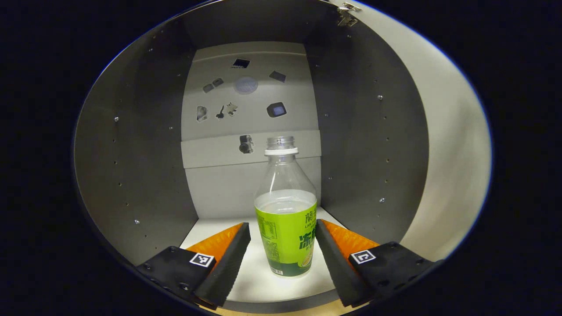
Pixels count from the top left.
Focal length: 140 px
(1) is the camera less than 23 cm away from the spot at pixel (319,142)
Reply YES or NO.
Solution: NO
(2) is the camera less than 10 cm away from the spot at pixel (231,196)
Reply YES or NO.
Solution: NO
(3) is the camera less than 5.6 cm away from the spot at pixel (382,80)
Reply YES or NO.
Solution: NO
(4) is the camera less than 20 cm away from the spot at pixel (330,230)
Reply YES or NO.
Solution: YES
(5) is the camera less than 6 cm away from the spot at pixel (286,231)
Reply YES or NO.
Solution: NO
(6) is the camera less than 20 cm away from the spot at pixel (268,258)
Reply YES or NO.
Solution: YES
